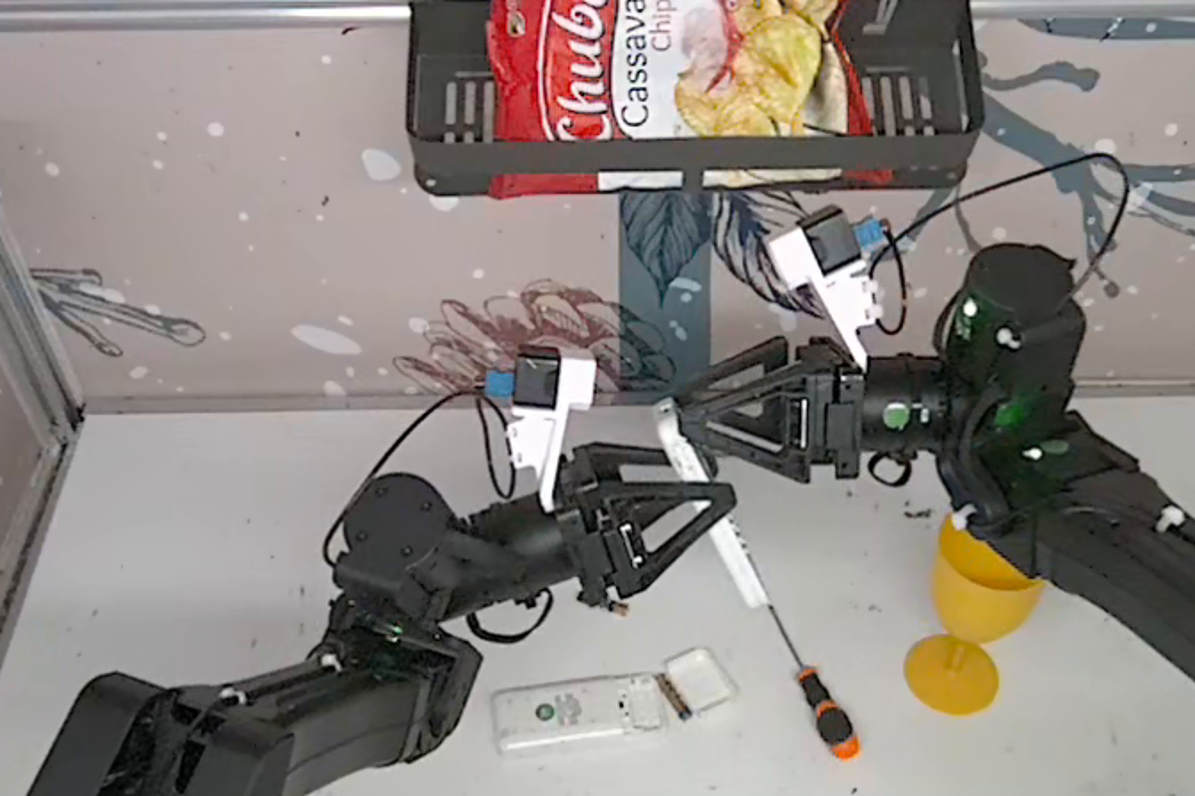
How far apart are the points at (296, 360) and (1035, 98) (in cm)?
70.0
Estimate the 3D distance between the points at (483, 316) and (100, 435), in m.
0.386
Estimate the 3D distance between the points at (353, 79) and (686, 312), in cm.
37.0
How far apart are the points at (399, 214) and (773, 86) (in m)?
0.383
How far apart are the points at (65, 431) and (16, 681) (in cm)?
30.8
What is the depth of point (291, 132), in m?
1.072
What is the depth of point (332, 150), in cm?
108.6
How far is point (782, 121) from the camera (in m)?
0.893
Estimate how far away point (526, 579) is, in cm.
76.6
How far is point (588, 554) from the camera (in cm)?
73.8
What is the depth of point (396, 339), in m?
1.237
